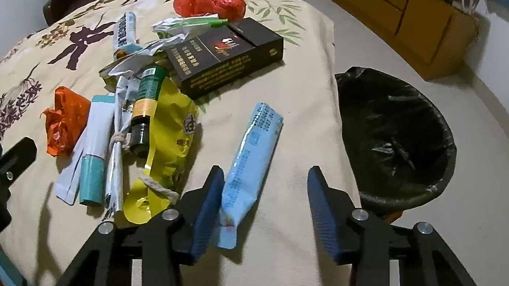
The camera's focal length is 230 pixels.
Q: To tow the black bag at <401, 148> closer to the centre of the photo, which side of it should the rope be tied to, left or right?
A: left
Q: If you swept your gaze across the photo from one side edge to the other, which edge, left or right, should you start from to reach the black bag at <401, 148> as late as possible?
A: left
